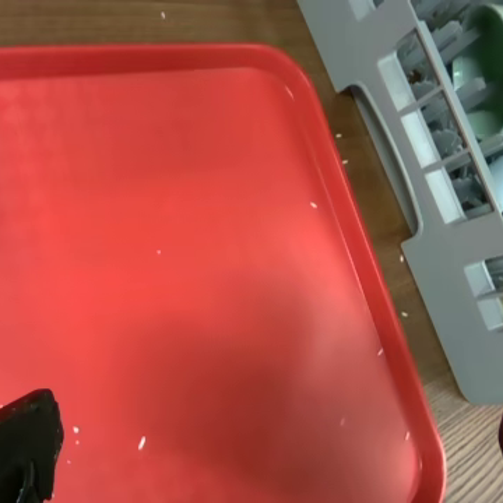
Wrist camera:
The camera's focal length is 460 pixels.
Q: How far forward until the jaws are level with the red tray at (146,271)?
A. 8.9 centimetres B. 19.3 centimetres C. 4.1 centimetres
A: B. 19.3 centimetres
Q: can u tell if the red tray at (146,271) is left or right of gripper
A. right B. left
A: B. left
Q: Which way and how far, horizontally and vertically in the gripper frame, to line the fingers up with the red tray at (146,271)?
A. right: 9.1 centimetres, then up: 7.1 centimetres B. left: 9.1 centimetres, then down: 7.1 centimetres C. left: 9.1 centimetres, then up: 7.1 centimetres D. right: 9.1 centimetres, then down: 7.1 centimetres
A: B. left: 9.1 centimetres, then down: 7.1 centimetres
